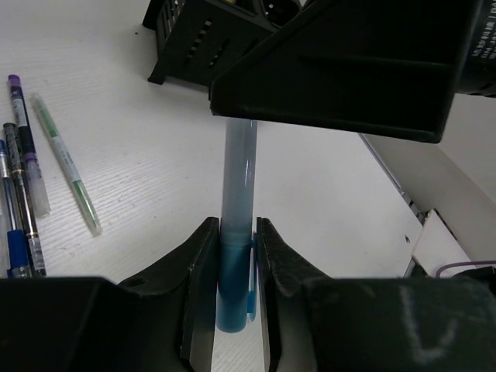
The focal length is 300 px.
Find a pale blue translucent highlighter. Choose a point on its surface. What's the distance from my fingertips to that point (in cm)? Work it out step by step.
Where the fingertips would meet: pixel (238, 223), depth ≈ 14.9 cm
Pale blue translucent highlighter: pixel (239, 166), depth ≈ 13.3 cm
Ahead = object depth - fingertip depth = 13.3 - 14.9 = -1.6 cm
Right of the fingertips ≈ 0.1 cm
Down from the fingertips ≈ -2.7 cm
Total distance = sqrt(ahead^2 + right^2 + down^2) = sqrt((-1.6)^2 + 0.1^2 + (-2.7)^2) = 3.1 cm
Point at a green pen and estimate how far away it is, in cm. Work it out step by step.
Pixel: (68, 166)
Edges: (35, 95), (98, 234)
Size in the image = sqrt((98 - 35)^2 + (234 - 95)^2) = 153 px
True size ≈ 15.1 cm
Distance from the camera = focal length * true size / size in the image = 300 * 15.1 / 153 = 29.6 cm
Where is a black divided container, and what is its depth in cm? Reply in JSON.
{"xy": [198, 35], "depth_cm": 33.4}
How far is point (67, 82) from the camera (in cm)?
32.2
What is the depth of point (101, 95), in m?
0.338
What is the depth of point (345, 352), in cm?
2.9
